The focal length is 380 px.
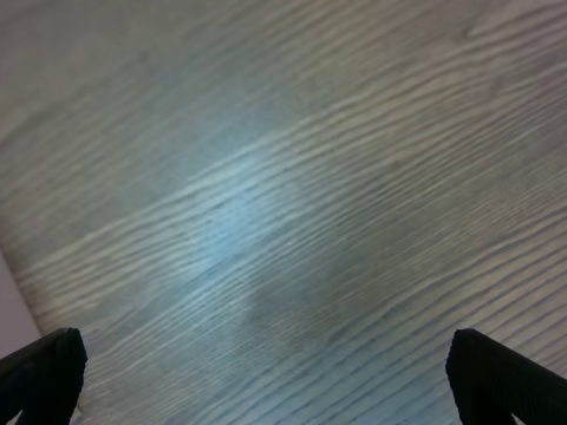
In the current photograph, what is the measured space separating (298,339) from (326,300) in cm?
3.9

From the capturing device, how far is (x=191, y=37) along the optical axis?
0.33 meters

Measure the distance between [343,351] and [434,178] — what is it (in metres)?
0.16

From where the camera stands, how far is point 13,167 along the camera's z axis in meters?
0.32

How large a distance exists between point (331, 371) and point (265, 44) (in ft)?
0.91

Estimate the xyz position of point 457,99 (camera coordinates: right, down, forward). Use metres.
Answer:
(0.145, -0.094, 0.327)

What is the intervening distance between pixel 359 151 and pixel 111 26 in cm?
24.4

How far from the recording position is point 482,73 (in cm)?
32.9

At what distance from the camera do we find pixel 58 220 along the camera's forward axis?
31.3cm

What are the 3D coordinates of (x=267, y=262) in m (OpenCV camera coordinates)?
(-0.014, 0.041, 0.313)

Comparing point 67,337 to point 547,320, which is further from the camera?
point 547,320

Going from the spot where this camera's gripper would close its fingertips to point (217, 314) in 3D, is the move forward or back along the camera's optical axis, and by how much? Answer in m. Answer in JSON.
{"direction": "forward", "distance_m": 0.214}

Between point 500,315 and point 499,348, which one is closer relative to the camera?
point 499,348

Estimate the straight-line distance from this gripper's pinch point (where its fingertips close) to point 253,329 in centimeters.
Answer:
22.3

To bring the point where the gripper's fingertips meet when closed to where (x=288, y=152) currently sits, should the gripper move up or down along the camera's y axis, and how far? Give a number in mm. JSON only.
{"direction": "up", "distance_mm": 84}

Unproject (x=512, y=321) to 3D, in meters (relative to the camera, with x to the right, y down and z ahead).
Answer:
(0.180, 0.086, 0.313)

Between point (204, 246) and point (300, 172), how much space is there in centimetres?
10.0

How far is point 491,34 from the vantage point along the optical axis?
13.09 inches

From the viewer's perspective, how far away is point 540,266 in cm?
31.7

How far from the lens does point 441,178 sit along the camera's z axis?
322mm

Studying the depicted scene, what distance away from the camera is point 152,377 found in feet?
1.00

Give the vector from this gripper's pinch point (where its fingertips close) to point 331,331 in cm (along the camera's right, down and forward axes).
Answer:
(4.4, 6.0, 21.5)

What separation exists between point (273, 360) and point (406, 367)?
0.11 m

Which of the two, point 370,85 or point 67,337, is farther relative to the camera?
point 370,85

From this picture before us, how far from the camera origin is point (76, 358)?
0.298ft
